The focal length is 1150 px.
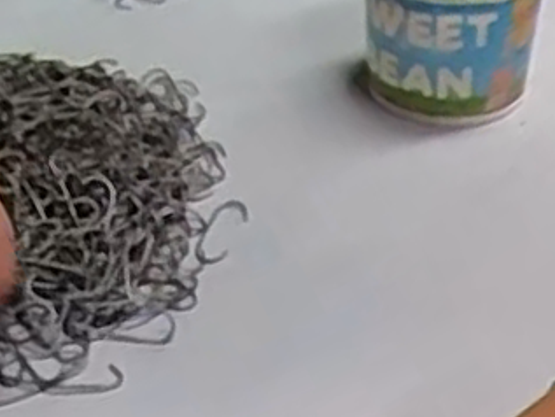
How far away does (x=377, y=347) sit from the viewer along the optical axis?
441 mm

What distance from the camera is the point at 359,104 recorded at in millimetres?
577

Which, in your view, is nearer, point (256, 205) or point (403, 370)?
point (403, 370)

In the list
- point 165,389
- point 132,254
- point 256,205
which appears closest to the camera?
point 165,389

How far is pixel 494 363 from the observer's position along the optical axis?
1.401 ft

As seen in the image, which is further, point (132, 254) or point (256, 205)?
point (256, 205)

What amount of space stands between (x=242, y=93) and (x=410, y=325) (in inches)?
7.41

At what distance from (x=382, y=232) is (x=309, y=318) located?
0.210 ft

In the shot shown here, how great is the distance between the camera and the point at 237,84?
60.2 cm

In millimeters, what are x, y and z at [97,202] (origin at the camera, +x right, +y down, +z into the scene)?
(-76, -3, 482)

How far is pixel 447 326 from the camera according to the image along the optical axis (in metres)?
0.449

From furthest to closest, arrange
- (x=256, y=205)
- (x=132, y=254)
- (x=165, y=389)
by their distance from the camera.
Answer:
(x=256, y=205)
(x=132, y=254)
(x=165, y=389)

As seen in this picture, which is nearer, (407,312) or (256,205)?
(407,312)

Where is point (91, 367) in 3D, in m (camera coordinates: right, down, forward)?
(-0.070, 0.060, 0.429)

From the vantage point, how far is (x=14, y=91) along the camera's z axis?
0.550 metres

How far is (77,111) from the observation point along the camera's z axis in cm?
54.1

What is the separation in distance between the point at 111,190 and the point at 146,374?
9.6cm

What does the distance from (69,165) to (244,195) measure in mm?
79

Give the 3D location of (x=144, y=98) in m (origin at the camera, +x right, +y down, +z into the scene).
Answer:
(-0.066, -0.054, 0.572)

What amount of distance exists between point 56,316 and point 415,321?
14.1cm

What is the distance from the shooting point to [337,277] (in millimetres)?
471

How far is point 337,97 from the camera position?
582 mm

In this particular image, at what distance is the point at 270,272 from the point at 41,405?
112 mm
